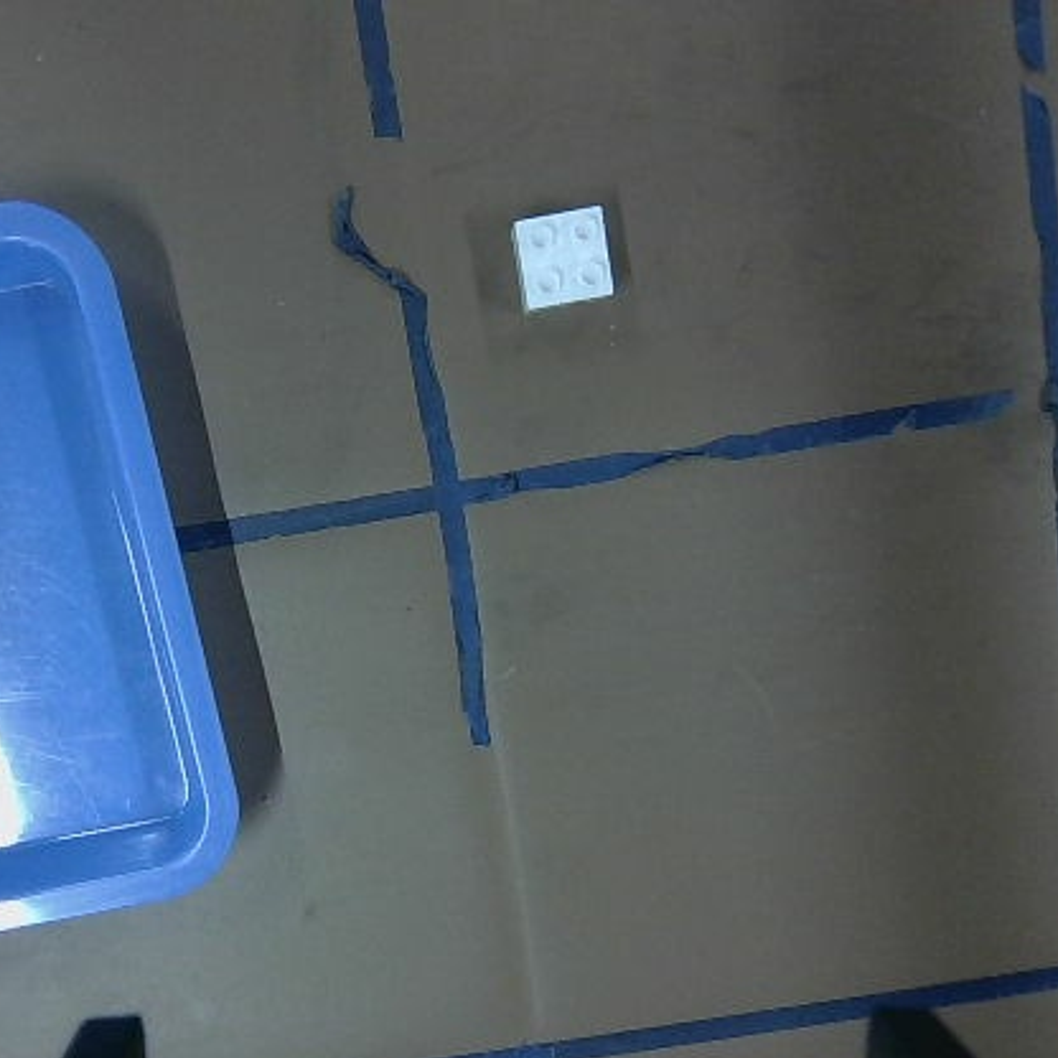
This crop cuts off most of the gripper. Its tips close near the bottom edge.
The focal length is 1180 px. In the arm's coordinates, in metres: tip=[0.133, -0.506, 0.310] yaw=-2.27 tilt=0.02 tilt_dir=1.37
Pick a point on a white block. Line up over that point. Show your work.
White block: pixel (563, 253)
Where the gripper would land: (460, 673)
Offset right in the picture ≈ 0.039 m
Offset up in the picture ≈ 0.158 m
Picture right, in the arm's axes = (cos(yaw), sin(yaw)) = (cos(-2.27), sin(-2.27)) = (-0.644, -0.765)
Picture up, in the arm's axes = (-sin(yaw), cos(yaw)) = (0.765, -0.644)
Move = offset right × picture right + offset up × picture up = 0.039 × (-0.644, -0.765) + 0.158 × (0.765, -0.644) = (0.096, -0.132) m
Goal = tip + move = (0.133, -0.506) + (0.096, -0.132) = (0.229, -0.638) m
Distance to move = √(0.096² + (-0.132)²) = 0.163 m
Already lined up (within 0.02 m)? 0.163 ≥ 0.02, so no
